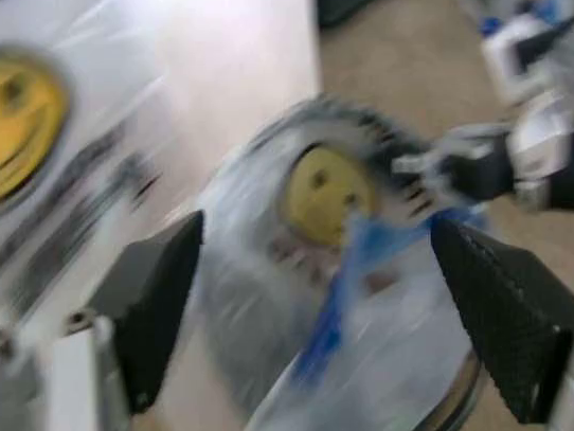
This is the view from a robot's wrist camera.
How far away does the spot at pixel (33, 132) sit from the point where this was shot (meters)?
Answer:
Approximately 0.333 meters.
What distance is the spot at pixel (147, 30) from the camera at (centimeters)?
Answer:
Roughly 41.4 centimeters.
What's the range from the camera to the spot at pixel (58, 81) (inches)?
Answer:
I'd say 13.2 inches.
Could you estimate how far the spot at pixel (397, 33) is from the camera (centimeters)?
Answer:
Roughly 96.0 centimeters.
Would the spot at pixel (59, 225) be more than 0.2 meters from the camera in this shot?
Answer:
Yes
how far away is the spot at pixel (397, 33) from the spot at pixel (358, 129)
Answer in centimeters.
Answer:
Just about 73.0 centimeters.
